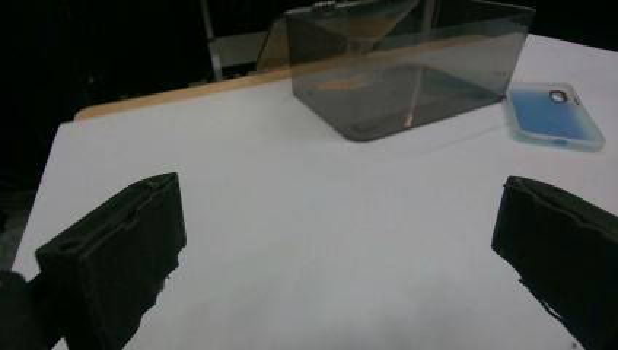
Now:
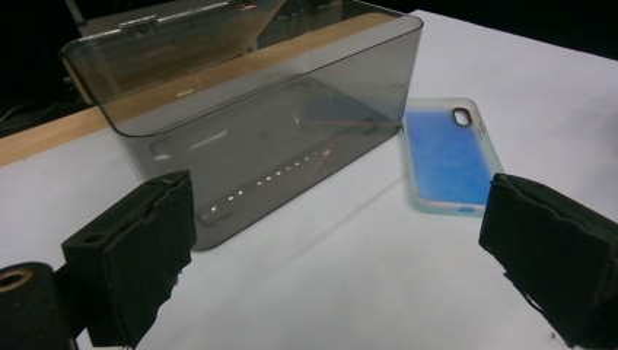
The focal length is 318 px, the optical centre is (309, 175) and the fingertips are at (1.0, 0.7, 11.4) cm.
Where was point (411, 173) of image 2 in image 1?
[513, 121]
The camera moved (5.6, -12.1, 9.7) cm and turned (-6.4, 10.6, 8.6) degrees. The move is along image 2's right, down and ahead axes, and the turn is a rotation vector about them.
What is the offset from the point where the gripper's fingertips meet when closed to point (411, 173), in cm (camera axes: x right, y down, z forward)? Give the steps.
In image 1: (513, 121)
Lens distortion: small
With the camera's turn undone = (513, 121) rotated by (6.4, -10.6, -8.6) degrees = (431, 66)
Parallax in y = 66 − 173 = -107 px
Pixels from centre = 66 − 175 = -109 px
Depth = (focal length × move down − pixels from centre × move ahead) ÷ parallax = (318 × (-12.1) − (-109) × 9.7) ÷ (-107) = (-3847.8 − (-1057.3)) ÷ (-107) = -2790.5 ÷ (-107) = 26.1 cm
Right of the camera = (x − centre x) × depth ÷ focal length = (411 − 309) × 26.1 ÷ 318 = 8.4 cm
Down from the camera = (y − centre y) × depth ÷ focal length = (173 − 175) × 26.1 ÷ 318 = -0.2 cm
From the fingertips = (right, down, depth) − fingertips = (8.4, -0.2, 26.1) − (1.0, 0.7, 11.4) = (7.4, -0.9, 14.7) cm
Is that point where the fingertips would close? no
